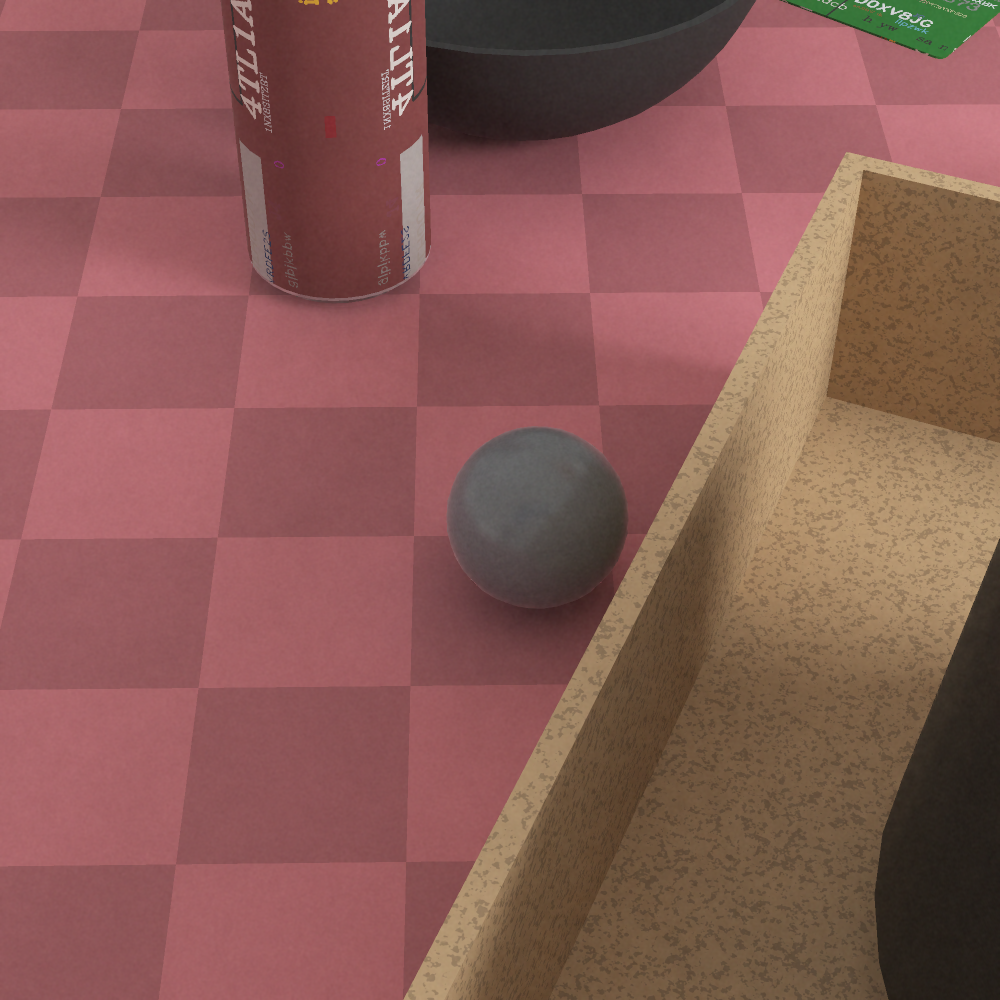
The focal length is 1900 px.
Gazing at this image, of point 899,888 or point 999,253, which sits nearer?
point 899,888

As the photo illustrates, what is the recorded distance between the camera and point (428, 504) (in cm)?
48.1

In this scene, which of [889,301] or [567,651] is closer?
[567,651]

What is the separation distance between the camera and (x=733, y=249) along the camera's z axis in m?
0.559

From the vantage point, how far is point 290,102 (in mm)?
490

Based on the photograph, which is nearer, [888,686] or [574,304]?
[888,686]

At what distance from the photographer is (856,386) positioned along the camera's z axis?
0.501 metres

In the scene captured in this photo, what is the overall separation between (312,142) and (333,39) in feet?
0.102

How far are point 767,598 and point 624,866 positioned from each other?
86 millimetres

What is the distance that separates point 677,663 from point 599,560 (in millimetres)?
38

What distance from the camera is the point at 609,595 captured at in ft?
1.504

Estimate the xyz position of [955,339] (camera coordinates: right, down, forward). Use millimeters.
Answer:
(115, -40, 478)

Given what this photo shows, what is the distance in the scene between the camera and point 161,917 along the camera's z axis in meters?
0.393

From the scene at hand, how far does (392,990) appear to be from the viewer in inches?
14.99

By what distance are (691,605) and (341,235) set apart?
171 mm

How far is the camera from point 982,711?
30.1 centimetres

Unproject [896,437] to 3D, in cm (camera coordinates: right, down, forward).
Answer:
(10.3, -1.6, 49.5)
